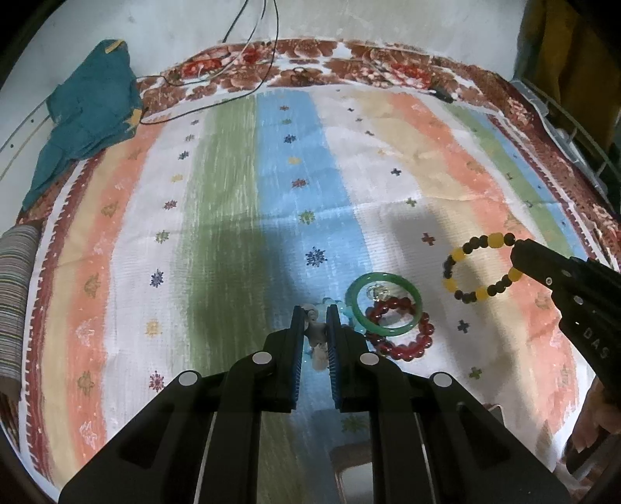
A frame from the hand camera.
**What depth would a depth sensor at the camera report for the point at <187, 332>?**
20.7 cm.

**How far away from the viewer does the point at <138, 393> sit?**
16.5 cm.

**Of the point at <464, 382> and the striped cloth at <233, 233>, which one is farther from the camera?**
The striped cloth at <233, 233>.

